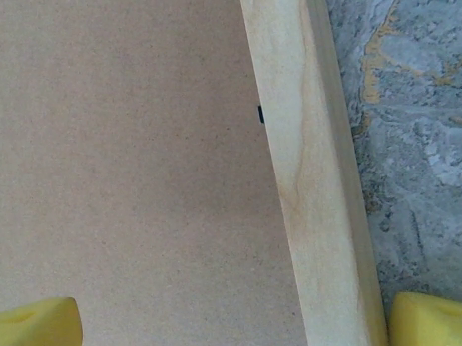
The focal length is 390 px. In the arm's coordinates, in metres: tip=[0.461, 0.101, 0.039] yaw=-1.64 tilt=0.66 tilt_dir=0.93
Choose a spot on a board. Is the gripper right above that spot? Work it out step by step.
Board: at (90, 145)
Spot straight below the gripper: (272, 285)
Offset right in the picture ≈ -0.076 m
Offset up in the picture ≈ 0.039 m
Picture right, in the arm's axes = (cos(yaw), sin(yaw)) = (cos(-1.64), sin(-1.64)) = (-0.069, -0.998)
Picture up, in the arm's axes = (-sin(yaw), cos(yaw)) = (0.998, -0.069)
Move = offset right × picture right + offset up × picture up = -0.076 × (-0.069, -0.998) + 0.039 × (0.998, -0.069) = (0.044, 0.073) m
Goal = tip + move = (0.461, 0.101) + (0.044, 0.073) = (0.505, 0.174) m
Length of the move = √(0.044² + 0.073²) = 0.085 m
Lined up (within 0.02 m)? 0.085 ≥ 0.02, so no
